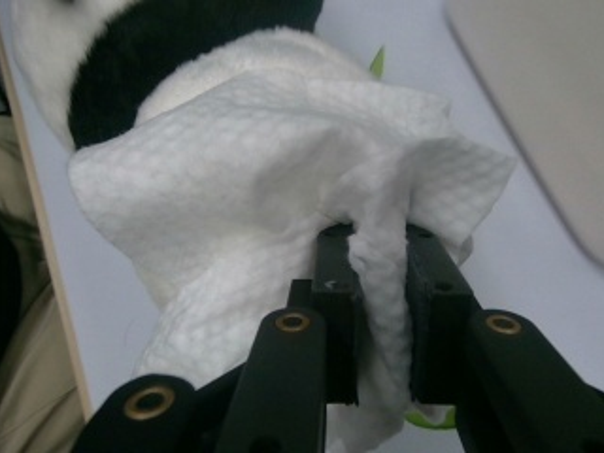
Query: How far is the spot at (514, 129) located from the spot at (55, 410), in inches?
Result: About 15.4 in, straight-line.
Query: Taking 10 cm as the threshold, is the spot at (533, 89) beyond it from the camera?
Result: yes
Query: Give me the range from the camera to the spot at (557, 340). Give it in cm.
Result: I'd say 21.5 cm.
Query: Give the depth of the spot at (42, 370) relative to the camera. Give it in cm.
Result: Looks like 33.1 cm.
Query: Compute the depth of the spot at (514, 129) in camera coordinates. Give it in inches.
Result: 10.2 in or so.
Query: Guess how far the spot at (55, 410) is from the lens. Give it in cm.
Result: It's roughly 32.6 cm from the lens.
